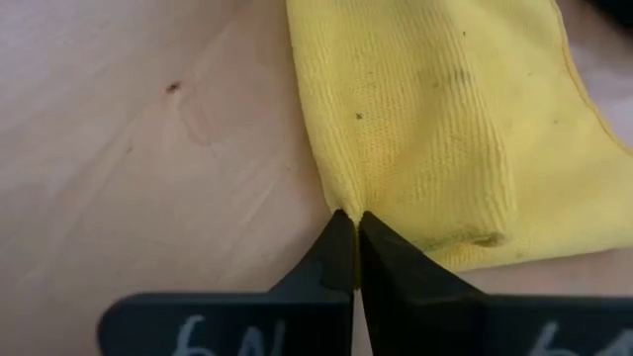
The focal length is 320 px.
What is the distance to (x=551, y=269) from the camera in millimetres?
146

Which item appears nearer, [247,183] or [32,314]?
[32,314]

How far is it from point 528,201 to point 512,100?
0.054 m

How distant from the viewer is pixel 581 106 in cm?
18.2

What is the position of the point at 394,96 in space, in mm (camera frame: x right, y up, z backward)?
(31, 33, -128)

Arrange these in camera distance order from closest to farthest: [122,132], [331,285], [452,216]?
[331,285], [122,132], [452,216]

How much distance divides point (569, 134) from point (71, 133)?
218 millimetres

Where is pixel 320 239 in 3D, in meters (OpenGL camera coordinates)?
(0.001, -0.016, -0.085)

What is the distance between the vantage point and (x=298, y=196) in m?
0.105

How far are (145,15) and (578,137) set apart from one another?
0.210 metres

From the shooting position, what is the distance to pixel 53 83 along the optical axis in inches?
3.38

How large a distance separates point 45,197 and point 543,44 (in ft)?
0.789

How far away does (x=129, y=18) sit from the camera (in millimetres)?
100

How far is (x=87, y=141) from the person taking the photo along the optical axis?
8.5cm

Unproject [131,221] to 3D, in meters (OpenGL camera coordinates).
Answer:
(-0.049, -0.011, -0.083)

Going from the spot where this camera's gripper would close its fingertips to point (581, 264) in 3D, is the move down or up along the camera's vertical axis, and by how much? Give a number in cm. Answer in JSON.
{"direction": "down", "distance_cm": 2.4}

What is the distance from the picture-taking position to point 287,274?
6.7 centimetres

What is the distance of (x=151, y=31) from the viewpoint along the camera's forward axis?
0.334ft

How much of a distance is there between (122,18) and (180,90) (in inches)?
1.15

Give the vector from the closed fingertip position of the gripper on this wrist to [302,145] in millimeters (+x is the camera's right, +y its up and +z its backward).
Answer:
(-16, 30, -3)

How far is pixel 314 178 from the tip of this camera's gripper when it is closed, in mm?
22

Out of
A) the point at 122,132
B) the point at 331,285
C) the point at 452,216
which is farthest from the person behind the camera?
the point at 452,216

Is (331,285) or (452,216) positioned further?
(452,216)

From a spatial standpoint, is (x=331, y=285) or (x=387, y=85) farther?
(x=387, y=85)

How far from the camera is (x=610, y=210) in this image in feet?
0.496

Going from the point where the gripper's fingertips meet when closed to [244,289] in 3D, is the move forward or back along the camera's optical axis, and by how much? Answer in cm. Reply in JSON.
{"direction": "back", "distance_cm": 2.0}

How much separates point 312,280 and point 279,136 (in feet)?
0.189
